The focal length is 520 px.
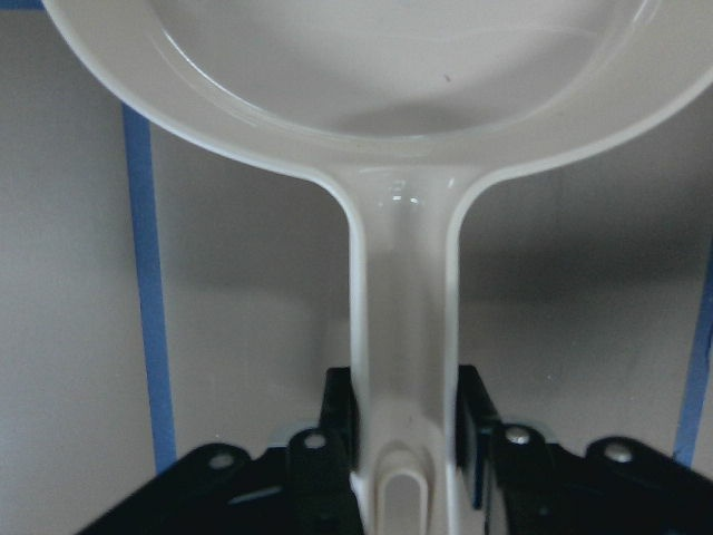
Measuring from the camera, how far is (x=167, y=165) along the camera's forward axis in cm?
20.6

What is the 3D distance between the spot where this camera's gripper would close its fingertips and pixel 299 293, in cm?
7.7

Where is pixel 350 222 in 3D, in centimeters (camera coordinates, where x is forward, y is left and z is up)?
(14.8, 0.4, 1.2)

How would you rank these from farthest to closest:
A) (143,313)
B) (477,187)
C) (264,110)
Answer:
1. (143,313)
2. (264,110)
3. (477,187)

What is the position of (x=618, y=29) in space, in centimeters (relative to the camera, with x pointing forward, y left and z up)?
(19.1, -9.3, 8.7)

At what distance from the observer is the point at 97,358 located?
225mm

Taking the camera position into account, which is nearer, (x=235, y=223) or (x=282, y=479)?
(x=282, y=479)

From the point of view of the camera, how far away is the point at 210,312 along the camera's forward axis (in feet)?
0.72

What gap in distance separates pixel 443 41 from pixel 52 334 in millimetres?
200

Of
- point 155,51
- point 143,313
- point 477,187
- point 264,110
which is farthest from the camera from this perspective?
point 143,313

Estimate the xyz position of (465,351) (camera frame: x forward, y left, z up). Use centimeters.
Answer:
(22.6, -4.3, -3.7)

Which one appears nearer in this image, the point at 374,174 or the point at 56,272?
the point at 374,174

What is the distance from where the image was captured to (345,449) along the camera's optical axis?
4.56 inches

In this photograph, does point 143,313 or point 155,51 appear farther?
point 143,313

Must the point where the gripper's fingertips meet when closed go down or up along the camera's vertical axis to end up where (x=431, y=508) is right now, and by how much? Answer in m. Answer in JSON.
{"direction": "down", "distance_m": 0.031}

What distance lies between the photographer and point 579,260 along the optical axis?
0.712 ft

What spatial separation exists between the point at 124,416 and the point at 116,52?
15.5 cm

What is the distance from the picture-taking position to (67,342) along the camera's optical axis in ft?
0.73

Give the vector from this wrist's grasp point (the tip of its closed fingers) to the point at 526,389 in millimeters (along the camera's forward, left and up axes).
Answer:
(72, -60, -16)

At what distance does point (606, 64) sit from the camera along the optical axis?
193 mm

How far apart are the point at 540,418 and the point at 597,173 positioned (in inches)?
4.33

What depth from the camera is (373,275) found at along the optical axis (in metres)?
0.15

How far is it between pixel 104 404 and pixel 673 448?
259 mm

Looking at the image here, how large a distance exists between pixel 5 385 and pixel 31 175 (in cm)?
9.4

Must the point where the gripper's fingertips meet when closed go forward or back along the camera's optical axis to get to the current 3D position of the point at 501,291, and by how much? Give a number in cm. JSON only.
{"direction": "forward", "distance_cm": 6.1}

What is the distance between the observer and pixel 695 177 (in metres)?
0.21
